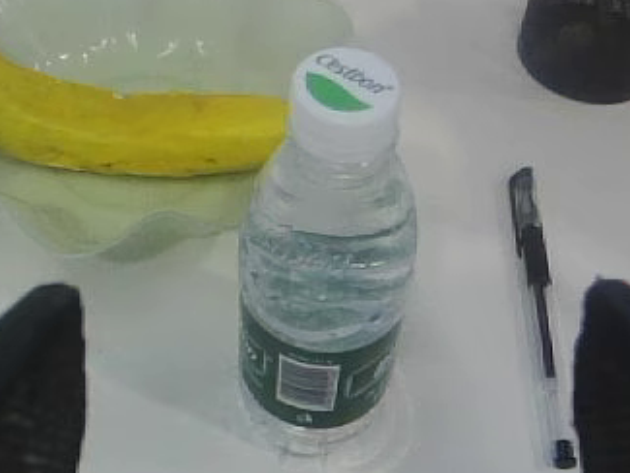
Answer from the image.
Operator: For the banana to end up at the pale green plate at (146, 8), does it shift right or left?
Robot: Right
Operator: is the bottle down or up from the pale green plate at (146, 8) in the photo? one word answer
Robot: Down
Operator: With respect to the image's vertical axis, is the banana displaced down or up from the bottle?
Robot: Up
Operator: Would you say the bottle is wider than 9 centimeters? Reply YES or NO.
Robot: NO
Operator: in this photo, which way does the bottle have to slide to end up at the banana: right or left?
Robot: Left
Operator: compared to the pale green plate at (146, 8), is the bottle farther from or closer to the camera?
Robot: Closer
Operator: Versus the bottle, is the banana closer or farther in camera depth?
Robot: Farther
